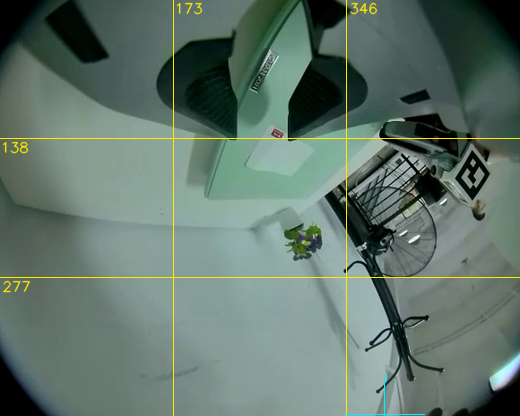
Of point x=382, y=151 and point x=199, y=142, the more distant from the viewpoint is point x=382, y=151.
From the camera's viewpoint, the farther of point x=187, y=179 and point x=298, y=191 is point x=298, y=191.
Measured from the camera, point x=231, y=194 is 19.4 cm away.
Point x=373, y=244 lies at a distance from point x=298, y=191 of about 91.8 cm.
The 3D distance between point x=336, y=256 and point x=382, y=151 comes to 284.2 cm.
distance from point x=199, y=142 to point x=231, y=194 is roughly 8.4 cm
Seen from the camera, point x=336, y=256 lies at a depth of 77.8 cm.
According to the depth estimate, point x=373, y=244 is 76.3 cm from the camera.
